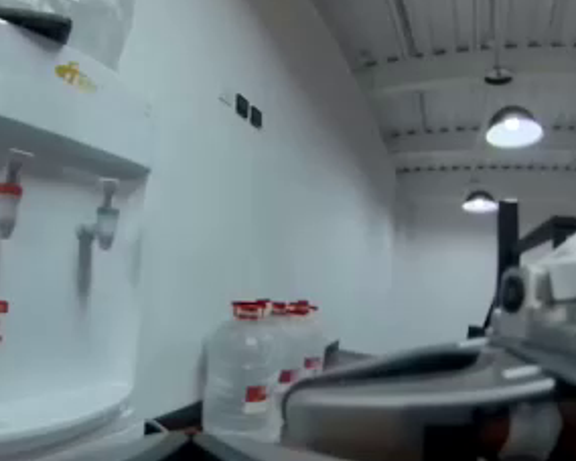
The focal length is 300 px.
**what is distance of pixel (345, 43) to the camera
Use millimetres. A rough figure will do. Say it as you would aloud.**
Two thousand nine hundred thirty-two millimetres

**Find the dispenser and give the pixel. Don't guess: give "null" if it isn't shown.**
(19, 277)

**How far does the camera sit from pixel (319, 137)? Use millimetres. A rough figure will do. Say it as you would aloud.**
Two thousand two hundred sixteen millimetres

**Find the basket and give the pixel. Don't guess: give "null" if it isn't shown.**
null

